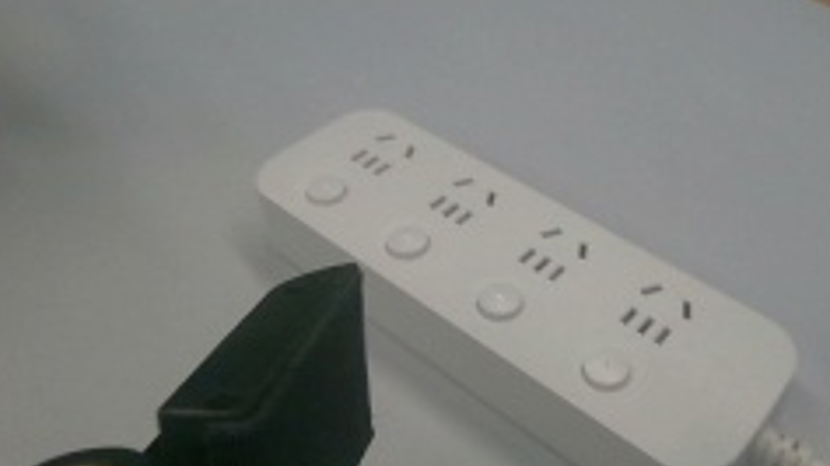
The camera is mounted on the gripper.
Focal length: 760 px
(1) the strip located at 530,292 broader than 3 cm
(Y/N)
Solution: Y
